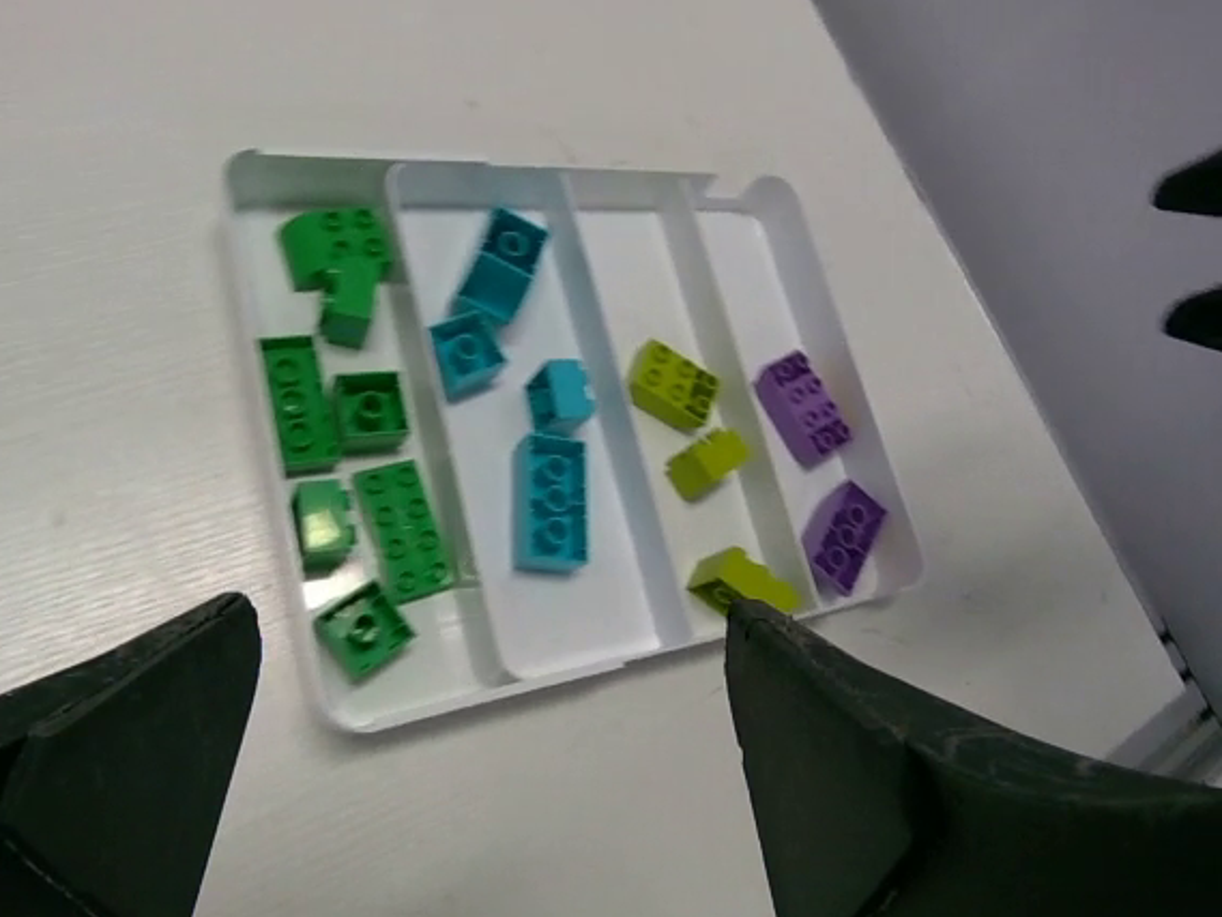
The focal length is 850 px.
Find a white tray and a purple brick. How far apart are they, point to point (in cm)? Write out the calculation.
White tray: at (690, 267), depth ≈ 49.8 cm
Purple brick: at (795, 400), depth ≈ 48.9 cm
Difference in the image plane ≈ 10.0 cm
Depth difference = 49.8 - 48.9 = 0.9 cm
Total distance = √(difference in the image plane² + depth difference²) = √(10.0² + 0.9²) = 10.0 cm
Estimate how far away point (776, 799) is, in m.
0.119
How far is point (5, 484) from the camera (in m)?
0.349
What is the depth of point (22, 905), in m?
0.081
